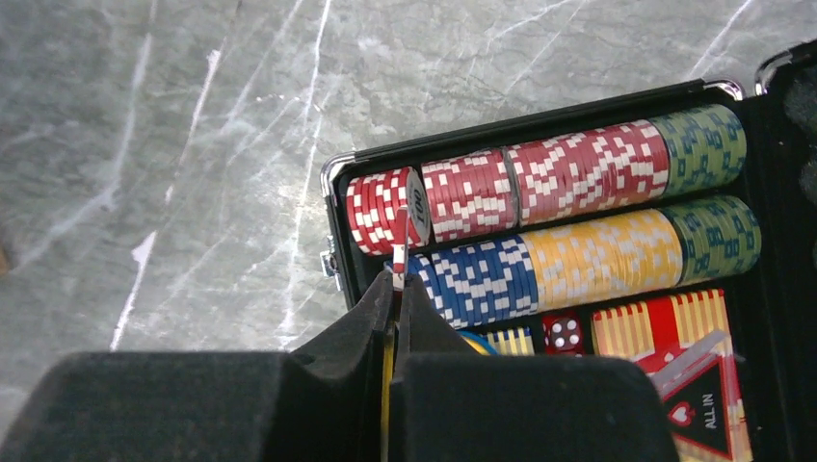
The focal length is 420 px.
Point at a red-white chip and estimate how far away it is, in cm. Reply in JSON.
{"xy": [472, 201], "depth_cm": 18.8}
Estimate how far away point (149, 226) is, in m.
0.242
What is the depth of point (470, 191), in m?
0.188
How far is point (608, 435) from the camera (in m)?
0.029
